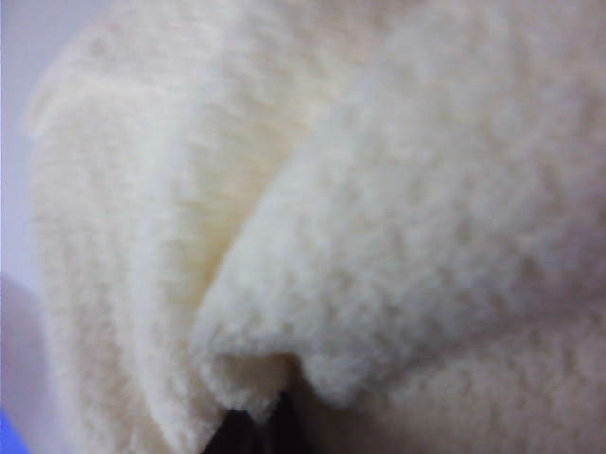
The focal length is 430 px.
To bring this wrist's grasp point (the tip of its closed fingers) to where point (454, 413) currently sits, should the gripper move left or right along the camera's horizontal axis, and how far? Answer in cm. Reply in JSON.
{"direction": "right", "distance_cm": 3.8}

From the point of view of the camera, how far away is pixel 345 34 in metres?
0.103

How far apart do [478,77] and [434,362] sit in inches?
2.40

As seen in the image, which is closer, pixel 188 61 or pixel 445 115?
pixel 445 115

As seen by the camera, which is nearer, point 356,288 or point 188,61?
point 356,288

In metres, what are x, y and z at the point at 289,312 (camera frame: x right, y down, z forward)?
(-0.004, 0.019, 0.093)

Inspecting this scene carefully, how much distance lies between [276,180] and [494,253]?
2.02 inches

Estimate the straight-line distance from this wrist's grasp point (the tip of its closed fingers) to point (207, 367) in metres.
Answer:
0.015

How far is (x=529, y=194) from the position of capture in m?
0.085

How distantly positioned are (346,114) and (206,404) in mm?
75

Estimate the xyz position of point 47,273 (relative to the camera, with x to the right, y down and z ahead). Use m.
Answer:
(-0.088, 0.016, 0.146)

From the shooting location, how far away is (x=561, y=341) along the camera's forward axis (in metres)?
0.083

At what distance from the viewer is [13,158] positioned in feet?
0.773

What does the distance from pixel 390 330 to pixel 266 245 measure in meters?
0.033

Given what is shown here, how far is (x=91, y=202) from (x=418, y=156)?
0.110 meters

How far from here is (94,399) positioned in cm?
12.8

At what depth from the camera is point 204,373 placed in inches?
3.86

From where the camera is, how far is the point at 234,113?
0.113 m

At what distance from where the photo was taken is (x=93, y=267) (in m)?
0.140

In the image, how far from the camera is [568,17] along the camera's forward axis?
0.290 feet

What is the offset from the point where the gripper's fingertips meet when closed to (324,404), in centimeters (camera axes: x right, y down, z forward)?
(1.2, 0.2, -0.2)

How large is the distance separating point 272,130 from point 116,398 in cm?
8.9

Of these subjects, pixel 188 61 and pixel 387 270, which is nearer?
pixel 387 270

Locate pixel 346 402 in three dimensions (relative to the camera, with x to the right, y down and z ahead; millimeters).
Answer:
(8, 38, 93)
